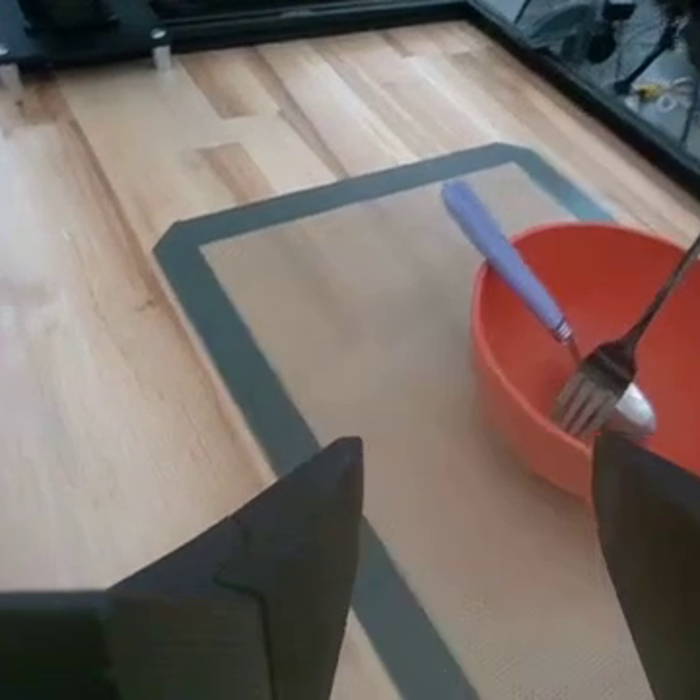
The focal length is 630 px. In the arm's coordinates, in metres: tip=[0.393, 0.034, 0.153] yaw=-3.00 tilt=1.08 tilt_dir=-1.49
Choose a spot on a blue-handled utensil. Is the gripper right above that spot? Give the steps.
Blue-handled utensil: pixel (502, 261)
Spot straight below the gripper: (398, 696)
Error right in the picture ~ 0.037 m
Error up in the picture ~ 0.173 m
Picture right, in the arm's axes = (cos(yaw), sin(yaw)) = (cos(-3.00), sin(-3.00)) = (-0.990, -0.141)
Picture up, in the arm's axes = (-sin(yaw), cos(yaw)) = (0.141, -0.990)
Move = error right * picture right + error up * picture up = 0.037 * (-0.990, -0.141) + 0.173 * (0.141, -0.990) = (-0.012, -0.176) m
Goal = tip + move = (0.393, 0.034) + (-0.012, -0.176) = (0.381, -0.142) m
Distance to move = sqrt((-0.012)**2 + (-0.176)**2) = 0.176 m
Lined up (within 0.02 m)? 0.176 >= 0.02, so no
